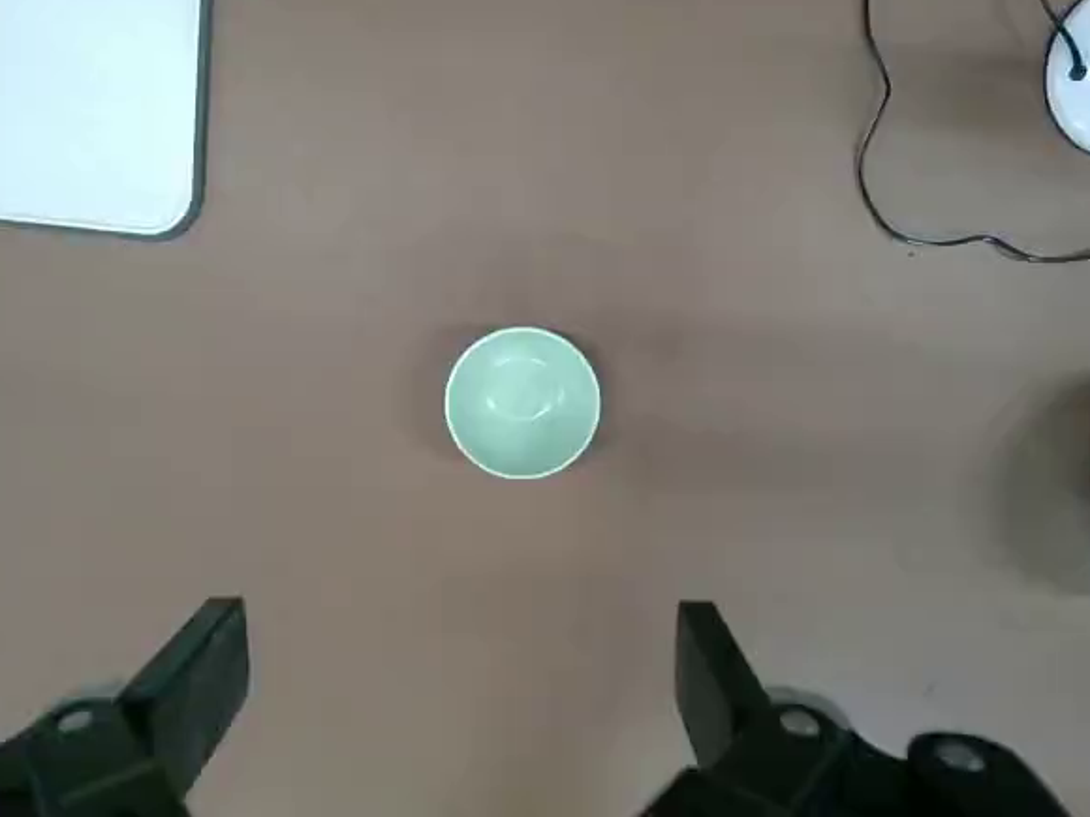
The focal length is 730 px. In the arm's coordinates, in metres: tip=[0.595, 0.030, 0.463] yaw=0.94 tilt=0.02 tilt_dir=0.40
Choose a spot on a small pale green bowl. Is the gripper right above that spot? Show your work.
Small pale green bowl: at (525, 395)
Where the gripper would land: (497, 366)
Error right in the image ≈ 0.023 m
Error up in the image ≈ -0.025 m
Image right, in the arm's axes = (cos(yaw), sin(yaw)) = (cos(0.94), sin(0.94)) = (0.590, 0.808)
Image up, in the arm's axes = (-sin(yaw), cos(yaw)) = (-0.808, 0.590)
Move = error right * image right + error up * image up = 0.023 * (0.590, 0.808) + (-0.025) * (-0.808, 0.590) = (0.034, 0.004) m
Goal = tip + move = (0.595, 0.030) + (0.034, 0.004) = (0.629, 0.034) m
Distance to move = sqrt(0.034^2 + 0.004^2) = 0.034 m
Lined up (within 0.02 m)? 0.034 >= 0.02, so no
